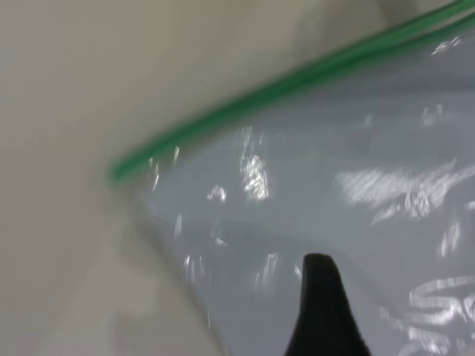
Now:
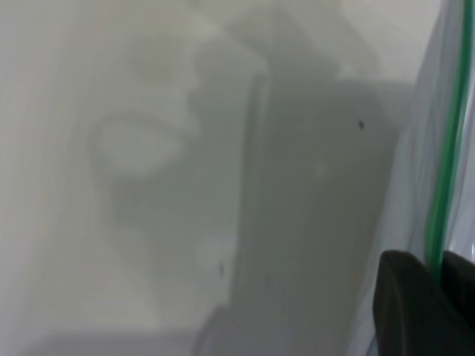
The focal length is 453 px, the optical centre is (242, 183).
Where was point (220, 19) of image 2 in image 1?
out of view
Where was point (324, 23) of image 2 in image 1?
out of view
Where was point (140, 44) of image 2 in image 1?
out of view
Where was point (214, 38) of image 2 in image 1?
out of view
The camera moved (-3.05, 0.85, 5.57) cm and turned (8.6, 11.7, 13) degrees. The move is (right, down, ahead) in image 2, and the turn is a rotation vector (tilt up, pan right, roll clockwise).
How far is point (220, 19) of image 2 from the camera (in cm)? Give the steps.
In image 1: out of view, so can't triangulate
Estimated depth: about 31.7 cm
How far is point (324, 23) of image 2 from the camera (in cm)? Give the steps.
In image 1: out of view, so can't triangulate
Estimated depth: about 34.0 cm
